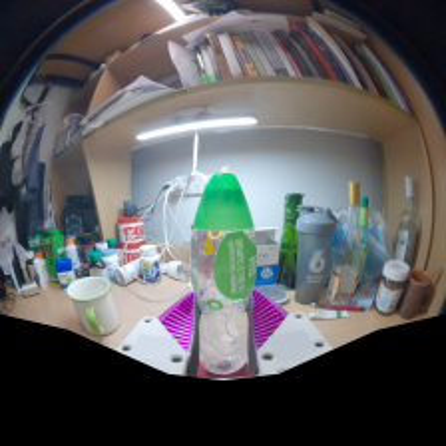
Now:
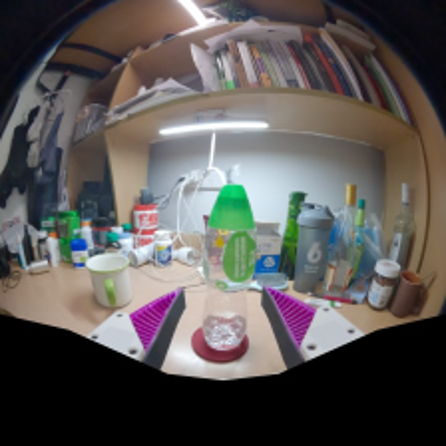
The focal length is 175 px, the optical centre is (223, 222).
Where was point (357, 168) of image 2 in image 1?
[354, 162]
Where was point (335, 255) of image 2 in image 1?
[339, 260]
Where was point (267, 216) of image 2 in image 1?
[262, 222]
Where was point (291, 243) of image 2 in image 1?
[290, 250]
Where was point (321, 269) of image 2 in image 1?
[325, 277]
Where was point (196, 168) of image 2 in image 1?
[180, 174]
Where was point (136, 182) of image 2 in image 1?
[119, 193]
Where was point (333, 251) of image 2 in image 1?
[337, 256]
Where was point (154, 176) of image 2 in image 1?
[138, 185]
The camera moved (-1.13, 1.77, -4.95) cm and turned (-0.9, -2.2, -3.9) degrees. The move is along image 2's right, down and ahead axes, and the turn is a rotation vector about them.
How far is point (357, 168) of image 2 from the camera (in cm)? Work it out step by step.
Same point in image 1: (354, 162)
Lens distortion: too large to triangulate
Depth ≈ 49.9 cm
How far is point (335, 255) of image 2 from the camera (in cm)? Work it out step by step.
Same point in image 1: (339, 260)
Lens distortion: too large to triangulate
Depth ≈ 34.7 cm
